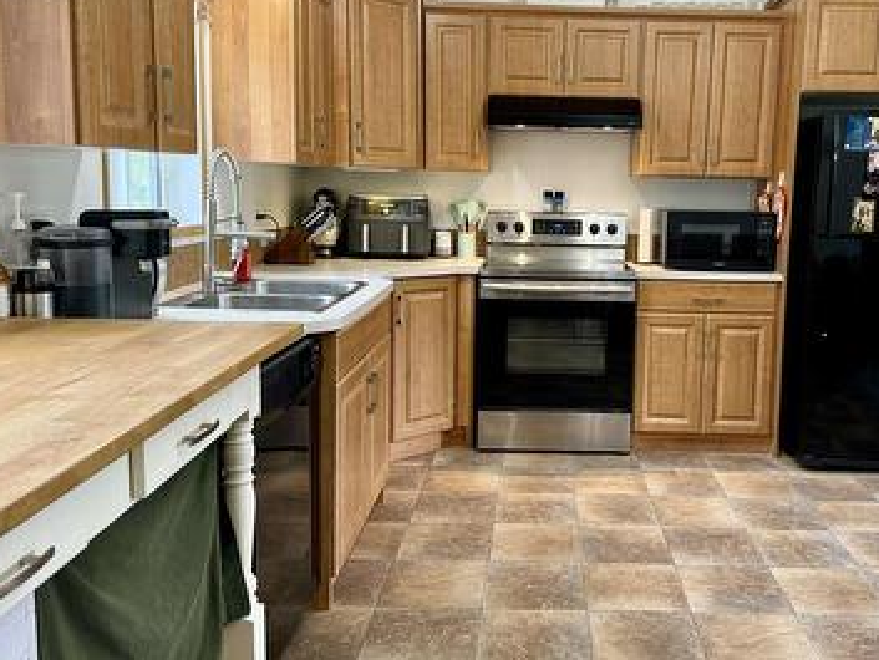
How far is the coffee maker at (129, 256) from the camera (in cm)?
208.1
